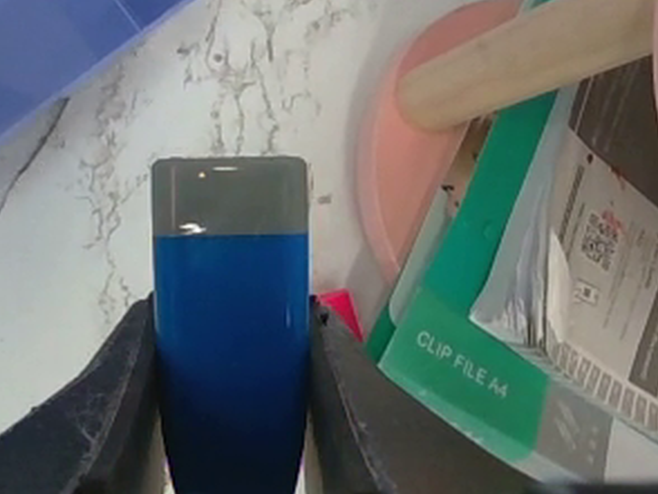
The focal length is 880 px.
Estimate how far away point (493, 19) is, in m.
0.41
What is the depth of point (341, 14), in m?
0.42
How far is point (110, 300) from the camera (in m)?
0.36
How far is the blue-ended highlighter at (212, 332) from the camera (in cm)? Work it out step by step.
Physical size ≈ 2.1 cm
Opposite edges: (157, 334), (307, 331)
Apparent size = √((307 - 157)² + (334 - 331)²) = 150 px
Depth = focal length × physical size / apparent size = 880 × 2.1 / 150 = 12.3 cm
